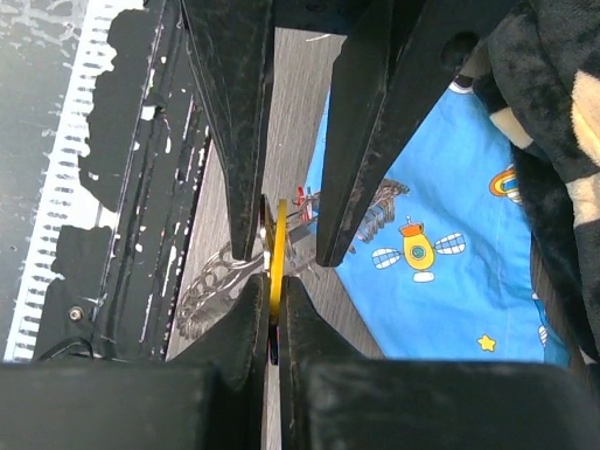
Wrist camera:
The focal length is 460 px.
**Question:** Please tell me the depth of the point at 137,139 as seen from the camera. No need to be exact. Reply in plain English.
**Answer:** Around 15 in.

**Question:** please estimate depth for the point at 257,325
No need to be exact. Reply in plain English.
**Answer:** Roughly 4 in.

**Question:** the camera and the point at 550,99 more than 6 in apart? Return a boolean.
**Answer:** True

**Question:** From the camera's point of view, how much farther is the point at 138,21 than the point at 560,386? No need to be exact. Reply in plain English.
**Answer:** Depth difference is 14 in.

